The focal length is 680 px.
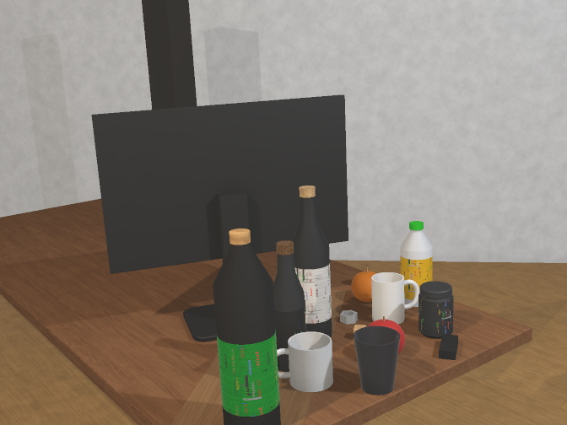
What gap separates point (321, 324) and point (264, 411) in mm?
339

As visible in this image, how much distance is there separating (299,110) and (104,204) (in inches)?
16.95

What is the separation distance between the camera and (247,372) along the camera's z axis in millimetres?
983

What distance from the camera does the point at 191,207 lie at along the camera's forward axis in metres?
1.364

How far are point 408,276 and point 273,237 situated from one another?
30.3cm

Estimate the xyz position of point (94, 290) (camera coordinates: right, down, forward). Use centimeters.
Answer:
(-46.6, 19.2, 167.0)

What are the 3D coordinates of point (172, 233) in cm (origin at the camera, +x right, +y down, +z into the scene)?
(-22.3, 4.1, 136.4)

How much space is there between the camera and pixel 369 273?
4.923 feet

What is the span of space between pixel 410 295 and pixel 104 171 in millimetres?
691

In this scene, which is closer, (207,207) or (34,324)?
(207,207)

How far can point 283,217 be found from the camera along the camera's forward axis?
1428 mm

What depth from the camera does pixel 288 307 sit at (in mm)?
1183

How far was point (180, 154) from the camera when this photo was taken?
133.3 centimetres

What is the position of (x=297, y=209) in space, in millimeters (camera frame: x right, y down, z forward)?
(29, -6, 1433)

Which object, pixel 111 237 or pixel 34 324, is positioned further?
pixel 34 324

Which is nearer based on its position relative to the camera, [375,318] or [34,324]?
[375,318]

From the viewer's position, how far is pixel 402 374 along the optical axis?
46.73 inches

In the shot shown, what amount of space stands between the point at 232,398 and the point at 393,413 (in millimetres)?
1322

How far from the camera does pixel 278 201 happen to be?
4.647 ft

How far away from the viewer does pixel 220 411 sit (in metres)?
1.096

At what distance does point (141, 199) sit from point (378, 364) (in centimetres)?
55.8
